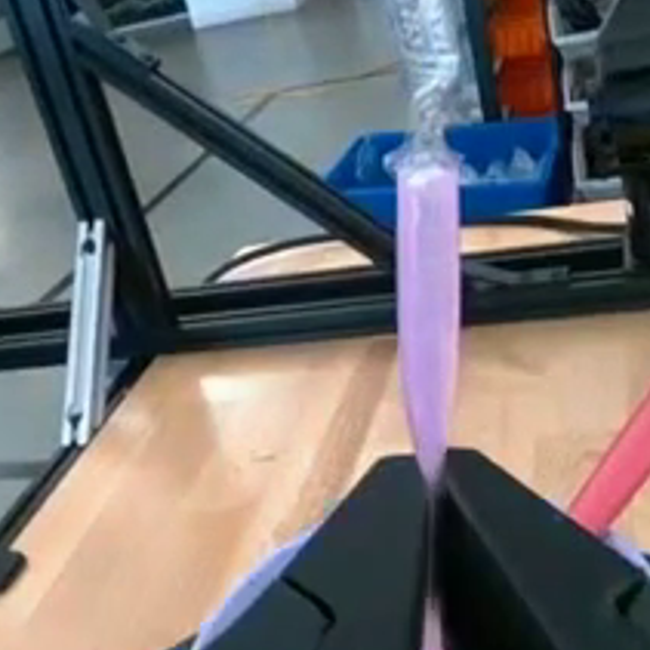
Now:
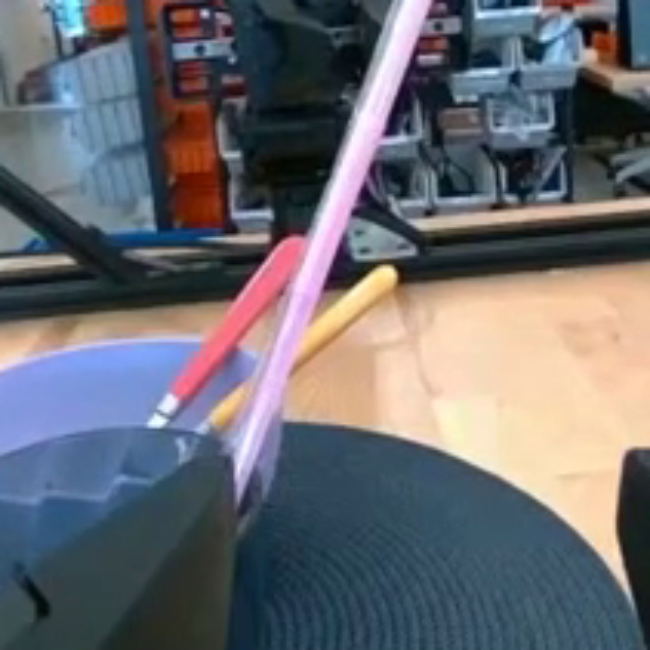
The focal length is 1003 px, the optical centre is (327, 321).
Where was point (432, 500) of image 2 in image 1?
out of view
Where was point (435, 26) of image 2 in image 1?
out of view
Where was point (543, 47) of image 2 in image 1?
out of view
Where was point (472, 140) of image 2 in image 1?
out of view
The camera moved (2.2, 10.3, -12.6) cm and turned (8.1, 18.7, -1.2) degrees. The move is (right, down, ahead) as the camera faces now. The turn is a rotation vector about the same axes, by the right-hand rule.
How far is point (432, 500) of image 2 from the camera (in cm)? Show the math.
Same point in image 1: out of view, so can't triangulate
Depth ≈ 45.4 cm
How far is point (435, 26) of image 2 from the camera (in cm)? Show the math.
Same point in image 1: out of view, so can't triangulate
Depth ≈ 225.8 cm
